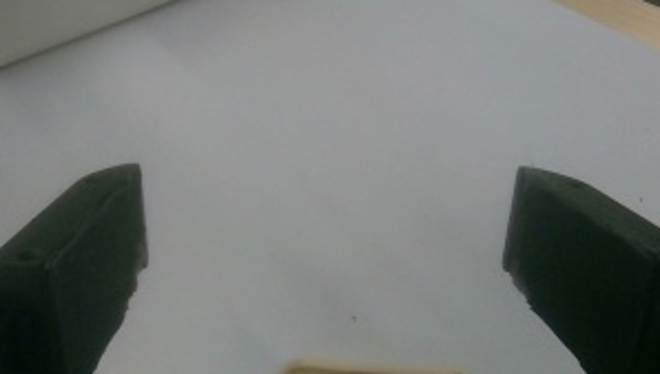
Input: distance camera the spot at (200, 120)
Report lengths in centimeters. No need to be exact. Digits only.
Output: 27
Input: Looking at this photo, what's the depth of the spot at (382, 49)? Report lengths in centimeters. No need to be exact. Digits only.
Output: 31
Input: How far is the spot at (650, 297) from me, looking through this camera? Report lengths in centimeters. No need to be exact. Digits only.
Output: 7
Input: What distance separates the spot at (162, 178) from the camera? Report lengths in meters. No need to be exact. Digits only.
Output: 0.24
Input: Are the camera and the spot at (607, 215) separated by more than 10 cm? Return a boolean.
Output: False
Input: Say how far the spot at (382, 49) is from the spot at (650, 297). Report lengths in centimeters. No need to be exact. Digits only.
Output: 26
